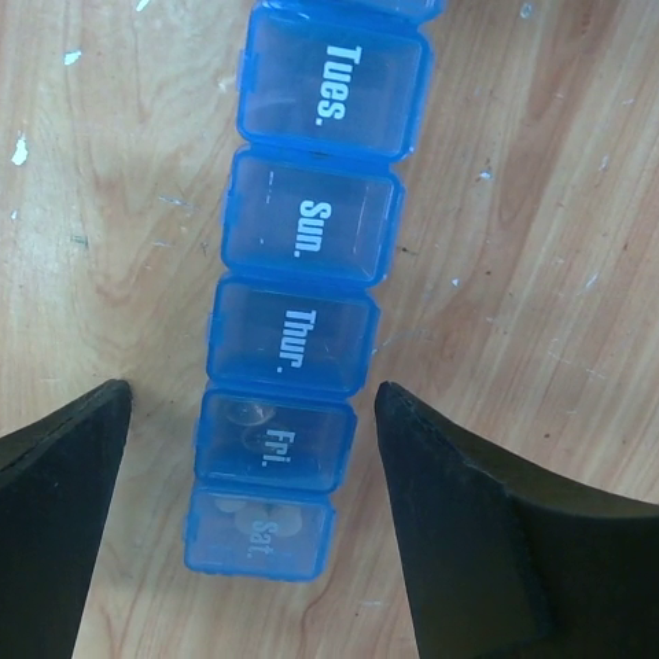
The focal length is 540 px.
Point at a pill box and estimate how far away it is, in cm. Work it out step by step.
Pixel: (265, 534)
Edge pixels: (185, 525), (330, 540)
Size in pixels = √((330 - 185)² + (540 - 525)²) = 146 px
Physical size ≈ 3.9 cm
Distance from the camera = focal length · physical size / size in pixels = 540 · 3.9 / 146 = 14.4 cm
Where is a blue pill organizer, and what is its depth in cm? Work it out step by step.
Pixel: (331, 76)
Edge pixels: (242, 62), (425, 96)
Size in pixels = √((425 - 242)² + (96 - 62)²) = 186 px
Physical size ≈ 4.0 cm
Distance from the camera = focal length · physical size / size in pixels = 540 · 4.0 / 186 = 11.6 cm
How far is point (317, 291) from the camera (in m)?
0.124
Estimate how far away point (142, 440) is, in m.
0.158
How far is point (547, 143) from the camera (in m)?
0.140
